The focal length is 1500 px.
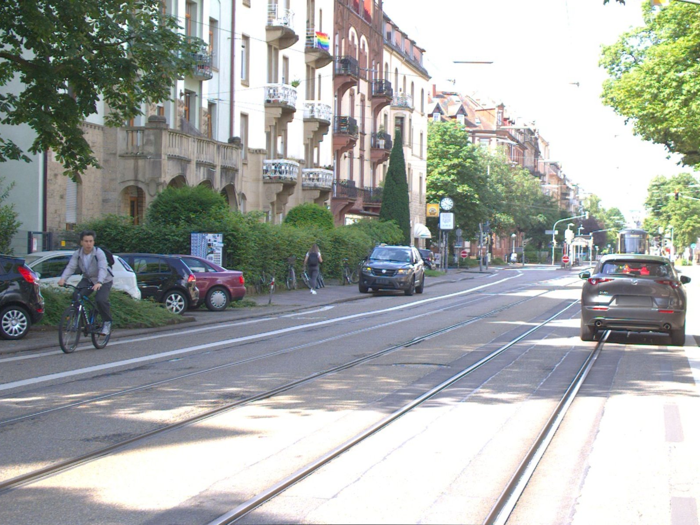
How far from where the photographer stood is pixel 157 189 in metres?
49.7

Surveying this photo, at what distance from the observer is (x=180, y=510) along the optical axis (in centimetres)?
850

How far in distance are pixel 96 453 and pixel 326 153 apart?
6888 centimetres

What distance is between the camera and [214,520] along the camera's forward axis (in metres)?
8.27

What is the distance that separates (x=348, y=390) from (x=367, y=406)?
1.66m

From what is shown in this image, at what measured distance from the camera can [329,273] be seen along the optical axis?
48.2 m

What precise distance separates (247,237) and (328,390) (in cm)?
2815

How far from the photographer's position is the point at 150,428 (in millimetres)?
12431

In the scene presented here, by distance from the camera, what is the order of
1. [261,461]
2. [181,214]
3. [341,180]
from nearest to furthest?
[261,461], [181,214], [341,180]

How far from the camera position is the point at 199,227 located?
146 feet

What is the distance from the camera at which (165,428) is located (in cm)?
1246

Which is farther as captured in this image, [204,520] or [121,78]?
[121,78]

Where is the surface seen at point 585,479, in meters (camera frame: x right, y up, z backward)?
(1.57, -1.44, -9.99)

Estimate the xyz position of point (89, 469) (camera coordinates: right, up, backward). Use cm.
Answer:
(-175, -138, -1010)

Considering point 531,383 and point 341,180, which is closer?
point 531,383

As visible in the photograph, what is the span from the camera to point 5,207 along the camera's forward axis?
45.1 m

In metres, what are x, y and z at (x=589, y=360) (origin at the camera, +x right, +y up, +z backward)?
(3.41, -1.39, -21.38)

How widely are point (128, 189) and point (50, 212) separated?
5365 mm

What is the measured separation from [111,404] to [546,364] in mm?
7955

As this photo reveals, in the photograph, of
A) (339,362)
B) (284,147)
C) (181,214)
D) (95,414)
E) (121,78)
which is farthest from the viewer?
(284,147)

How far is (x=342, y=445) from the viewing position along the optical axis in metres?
11.6

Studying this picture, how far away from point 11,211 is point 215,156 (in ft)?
50.4
